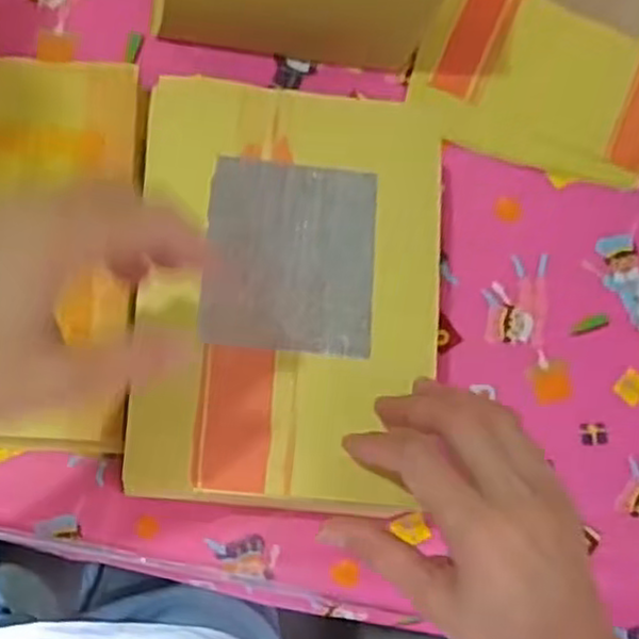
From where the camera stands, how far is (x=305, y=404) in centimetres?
40.6

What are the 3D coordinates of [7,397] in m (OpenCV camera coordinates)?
(-0.105, 0.026, 0.242)

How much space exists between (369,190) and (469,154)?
128 millimetres

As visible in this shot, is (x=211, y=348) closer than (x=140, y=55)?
Yes

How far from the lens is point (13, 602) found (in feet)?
3.360

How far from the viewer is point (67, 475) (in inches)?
16.78

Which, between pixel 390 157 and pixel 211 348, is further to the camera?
pixel 390 157

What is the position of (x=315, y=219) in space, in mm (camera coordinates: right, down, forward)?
(-6, -51, 443)

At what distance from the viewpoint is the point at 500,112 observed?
1.869 ft

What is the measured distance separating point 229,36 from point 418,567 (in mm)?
351

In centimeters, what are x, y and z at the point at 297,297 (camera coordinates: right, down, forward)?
(-1.5, -0.9, 42.6)

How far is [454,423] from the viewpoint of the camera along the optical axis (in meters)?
0.358

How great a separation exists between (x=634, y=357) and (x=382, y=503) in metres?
0.229

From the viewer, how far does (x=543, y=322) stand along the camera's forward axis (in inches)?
20.92

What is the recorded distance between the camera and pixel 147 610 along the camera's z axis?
56.5 cm

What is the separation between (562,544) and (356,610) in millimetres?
203

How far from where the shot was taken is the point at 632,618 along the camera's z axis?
484 mm

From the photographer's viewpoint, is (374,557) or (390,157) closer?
(374,557)

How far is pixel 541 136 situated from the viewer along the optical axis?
0.573 meters

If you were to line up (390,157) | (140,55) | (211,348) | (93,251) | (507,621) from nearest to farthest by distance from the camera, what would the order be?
(93,251) → (507,621) → (211,348) → (390,157) → (140,55)

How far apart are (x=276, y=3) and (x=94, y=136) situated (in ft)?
0.442

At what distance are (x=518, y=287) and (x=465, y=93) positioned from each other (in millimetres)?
135

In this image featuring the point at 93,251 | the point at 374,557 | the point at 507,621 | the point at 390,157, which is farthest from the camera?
the point at 390,157
